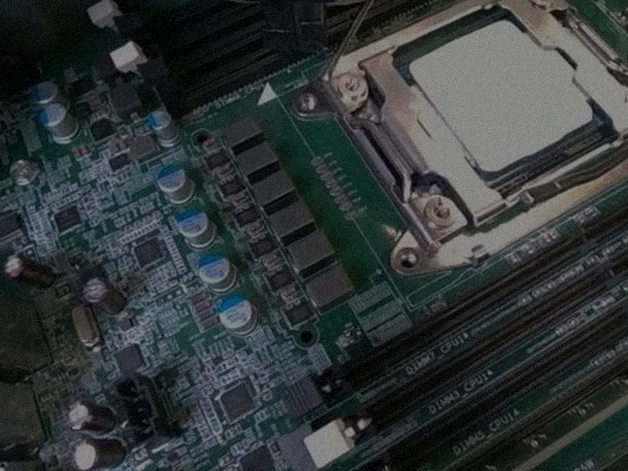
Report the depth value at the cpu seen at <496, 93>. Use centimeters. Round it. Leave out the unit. 15
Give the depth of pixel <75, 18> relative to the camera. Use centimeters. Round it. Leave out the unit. 18
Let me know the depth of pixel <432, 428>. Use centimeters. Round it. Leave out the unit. 13
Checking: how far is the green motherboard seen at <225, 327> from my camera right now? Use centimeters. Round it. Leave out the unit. 14
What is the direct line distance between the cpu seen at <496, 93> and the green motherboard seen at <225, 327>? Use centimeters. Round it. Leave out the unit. 10
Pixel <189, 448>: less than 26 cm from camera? yes
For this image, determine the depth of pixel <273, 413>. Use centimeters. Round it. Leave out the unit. 13
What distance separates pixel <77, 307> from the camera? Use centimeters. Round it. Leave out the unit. 14
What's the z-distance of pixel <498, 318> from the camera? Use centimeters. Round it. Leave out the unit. 13
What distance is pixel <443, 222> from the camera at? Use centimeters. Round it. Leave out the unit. 14
